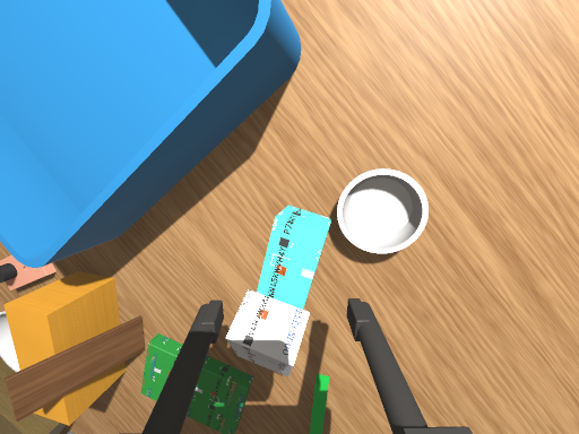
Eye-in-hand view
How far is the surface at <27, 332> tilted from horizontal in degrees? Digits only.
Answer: 0
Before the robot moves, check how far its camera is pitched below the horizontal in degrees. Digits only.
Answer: 70
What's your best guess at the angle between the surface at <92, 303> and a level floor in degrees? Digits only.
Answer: 90
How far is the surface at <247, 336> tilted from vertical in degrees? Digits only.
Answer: 38
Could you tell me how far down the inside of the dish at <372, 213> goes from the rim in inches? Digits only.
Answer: 0.6
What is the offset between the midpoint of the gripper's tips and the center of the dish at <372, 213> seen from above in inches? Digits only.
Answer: 3.1
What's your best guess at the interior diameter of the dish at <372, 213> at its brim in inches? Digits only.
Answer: 2.3
